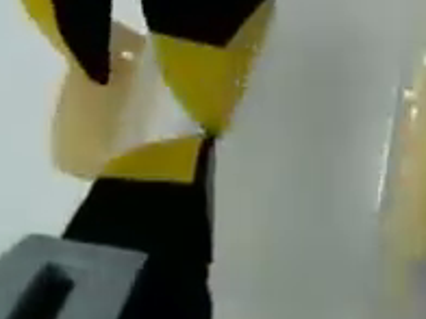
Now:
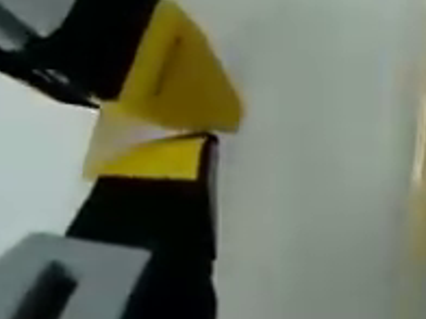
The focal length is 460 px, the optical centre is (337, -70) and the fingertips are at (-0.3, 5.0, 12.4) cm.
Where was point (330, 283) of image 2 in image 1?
[321, 274]
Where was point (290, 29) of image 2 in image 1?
[284, 44]
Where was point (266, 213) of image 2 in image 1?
[259, 208]
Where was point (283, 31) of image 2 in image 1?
[278, 46]
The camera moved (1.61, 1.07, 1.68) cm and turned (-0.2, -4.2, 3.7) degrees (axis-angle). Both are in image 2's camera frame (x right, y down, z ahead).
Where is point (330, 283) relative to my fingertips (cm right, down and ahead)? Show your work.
In image 1: (321, 274)
Lens distortion: significant, but it mostly cancels in the depth
Corrected for the turn = (321, 274) rotated by (0.2, 4.2, -3.7) degrees = (377, 271)
Shift in x = 377 − 330 = 47 px
Pixels from centre = 377 − 337 = 40 px
Depth = (focal length × move right − pixels from centre × move ahead) / shift = (460 × 1.61 − 40 × 1.68) / 47 = (740.6 − 67.2) / 47 = 673.4 / 47 = 14.3 cm
Right of the camera ≈ -0.3 cm
Down from the camera ≈ 14.1 cm
From the fingertips = (right, down, depth) − fingertips = (-0.3, 14.1, 14.3) − (-0.3, 5.0, 12.4) = (0.0, 9.1, 1.9) cm
Is that point where the fingertips would close? no
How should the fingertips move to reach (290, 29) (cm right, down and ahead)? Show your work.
In image 1: (284, 44)
Lens distortion: small
Corrected for the turn = (284, 44) rotated by (0.2, 4.2, -3.7) degrees = (325, 44)
Shift in x = 325 − 290 = 35 px
Pixels from centre = 325 − 337 = -12 px
Depth = (focal length × move right − pixels from centre × move ahead) / shift = (460 × 1.61 − (-12) × 1.68) / 35 = (740.6 − (-20.16)) / 35 = 760.76 / 35 = 21.7 cm
Right of the camera ≈ -2.3 cm
Down from the camera ≈ 4.8 cm
From the fingertips = (right, down, depth) − fingertips = (-2.3, 4.8, 21.7) − (-0.3, 5.0, 12.4) = (-2.0, -0.2, 9.3) cm
Is that point where the fingertips would close? no
